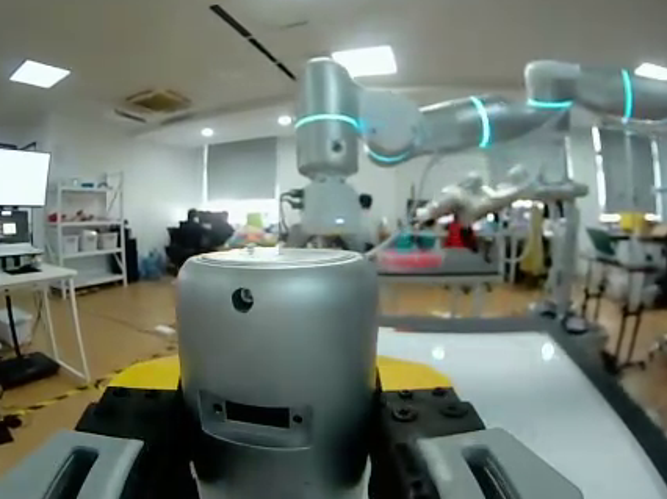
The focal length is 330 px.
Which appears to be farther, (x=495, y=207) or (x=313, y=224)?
(x=495, y=207)

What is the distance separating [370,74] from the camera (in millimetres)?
3326

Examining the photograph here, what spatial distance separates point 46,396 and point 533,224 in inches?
205.81

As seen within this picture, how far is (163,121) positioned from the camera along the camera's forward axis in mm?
4385

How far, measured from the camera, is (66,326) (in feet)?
7.64

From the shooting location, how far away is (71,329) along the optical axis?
229.5 cm

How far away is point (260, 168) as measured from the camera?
5406mm

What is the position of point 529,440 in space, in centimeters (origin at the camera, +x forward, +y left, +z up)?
(32.1, -26.2, -25.0)

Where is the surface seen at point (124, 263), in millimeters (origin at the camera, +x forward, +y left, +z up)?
(4296, 3119, -281)

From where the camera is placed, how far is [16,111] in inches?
105.41

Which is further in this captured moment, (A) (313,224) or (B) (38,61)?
(B) (38,61)

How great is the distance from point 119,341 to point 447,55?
161.11 inches

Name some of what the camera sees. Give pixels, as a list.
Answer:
- probe (279, 346)

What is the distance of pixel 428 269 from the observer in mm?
1731

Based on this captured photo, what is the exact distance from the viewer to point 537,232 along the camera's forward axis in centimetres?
383.9

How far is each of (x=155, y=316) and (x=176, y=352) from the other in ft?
3.37

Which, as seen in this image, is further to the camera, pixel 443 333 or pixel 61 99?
pixel 61 99

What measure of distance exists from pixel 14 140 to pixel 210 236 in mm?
3853
